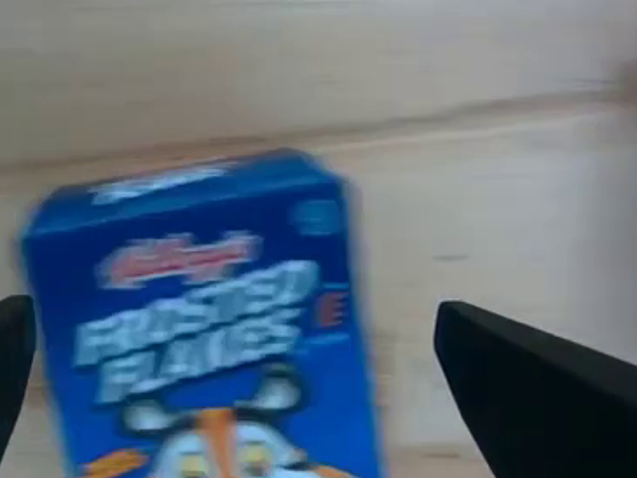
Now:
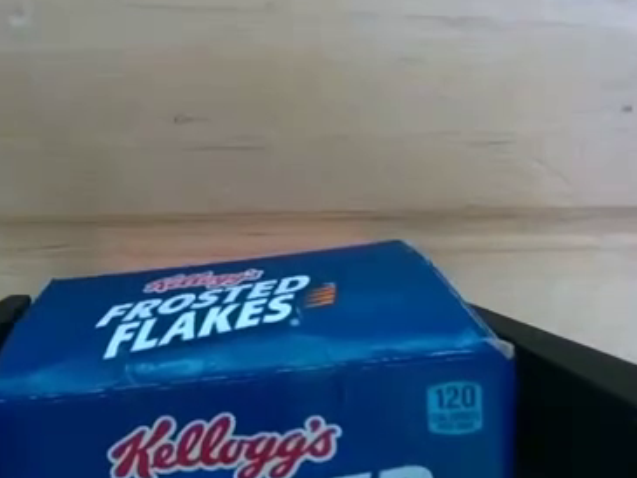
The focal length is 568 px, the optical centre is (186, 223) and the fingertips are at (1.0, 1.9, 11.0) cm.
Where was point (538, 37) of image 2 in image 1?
[335, 11]
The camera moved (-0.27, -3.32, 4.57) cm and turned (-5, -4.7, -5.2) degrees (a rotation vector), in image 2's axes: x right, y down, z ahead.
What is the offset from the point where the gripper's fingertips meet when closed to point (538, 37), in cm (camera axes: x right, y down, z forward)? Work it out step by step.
In image 1: (335, 11)
Lens distortion: small
Without the rotation = (335, 11) rotated by (5, 4.7, 5.2) degrees = (415, -37)
Disparity in x = 415 − 538 = -123 px
Pixels from centre = 415 − 186 = 229 px
Depth = (focal length × move right − pixels from centre × move ahead) / disparity = (568 × (-0.27) − 229 × 4.57) / (-123) = (-153.36 − 1046.53) / (-123) = -1199.89 / (-123) = 9.8 cm
Right of the camera = (x − centre x) × depth / focal length = (538 − 186) × 9.8 / 568 = 6.1 cm
Down from the camera = (y − centre y) × depth / focal length = (37 − 223) × 9.8 / 568 = -3.2 cm
Offset = (right, down, depth) − fingertips = (6.1, -3.2, 9.8) − (1.0, 1.9, 11.0) = (5.1, -5.1, -1.2) cm
Between the fingers? no
